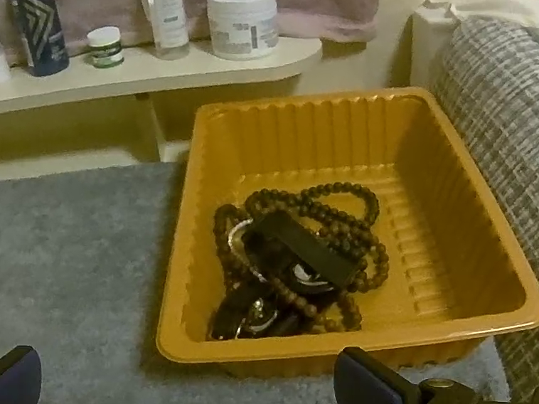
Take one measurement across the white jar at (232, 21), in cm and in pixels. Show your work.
Real span ~ 5.6 cm
Edge pixels: (209, 22), (275, 21)
Span in the image = sqrt((275 - 209)**2 + (22 - 21)**2) = 66 px
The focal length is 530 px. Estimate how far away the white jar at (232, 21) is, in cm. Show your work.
Depth = focal length * real span / span in the image = 530 * 5.6 / 66 = 45.0 cm
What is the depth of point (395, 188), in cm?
42.5
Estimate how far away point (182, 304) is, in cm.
28.5
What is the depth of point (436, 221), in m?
0.36
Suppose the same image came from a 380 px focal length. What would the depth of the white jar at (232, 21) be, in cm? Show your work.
Depth = focal length * real span / span in the image = 380 * 5.6 / 66 = 32.2 cm
